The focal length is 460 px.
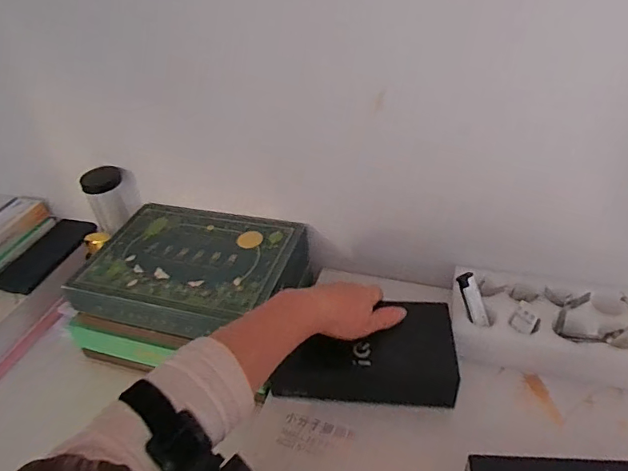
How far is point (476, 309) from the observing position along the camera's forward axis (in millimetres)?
490

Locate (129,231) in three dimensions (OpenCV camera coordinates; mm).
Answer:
(-239, -6, 596)

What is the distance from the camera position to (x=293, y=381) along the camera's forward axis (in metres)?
0.47

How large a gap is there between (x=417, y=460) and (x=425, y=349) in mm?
101

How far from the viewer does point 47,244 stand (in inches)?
27.68

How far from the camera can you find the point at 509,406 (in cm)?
46.1

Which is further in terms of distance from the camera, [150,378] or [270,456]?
[270,456]

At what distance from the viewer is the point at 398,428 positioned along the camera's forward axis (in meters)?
0.45

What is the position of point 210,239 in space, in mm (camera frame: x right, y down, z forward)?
(-130, 4, 577)

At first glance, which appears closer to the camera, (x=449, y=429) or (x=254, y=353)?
(x=254, y=353)

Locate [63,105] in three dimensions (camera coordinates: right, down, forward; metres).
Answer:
(-0.455, -0.236, 0.827)

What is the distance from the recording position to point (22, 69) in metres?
0.76

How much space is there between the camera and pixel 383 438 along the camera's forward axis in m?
0.45

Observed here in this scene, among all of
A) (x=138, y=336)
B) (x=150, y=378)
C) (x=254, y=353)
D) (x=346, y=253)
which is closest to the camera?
(x=150, y=378)

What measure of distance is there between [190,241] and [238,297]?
12.2cm

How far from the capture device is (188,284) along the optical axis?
1.687ft

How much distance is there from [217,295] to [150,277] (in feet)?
0.30

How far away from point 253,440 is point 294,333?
0.422 ft

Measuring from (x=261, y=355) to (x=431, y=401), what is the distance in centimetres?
18.4

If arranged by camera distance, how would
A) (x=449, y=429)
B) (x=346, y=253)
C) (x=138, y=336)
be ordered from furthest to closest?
(x=346, y=253) → (x=138, y=336) → (x=449, y=429)

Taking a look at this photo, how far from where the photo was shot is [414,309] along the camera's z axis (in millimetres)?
483

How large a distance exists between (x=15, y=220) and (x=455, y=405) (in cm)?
65.7
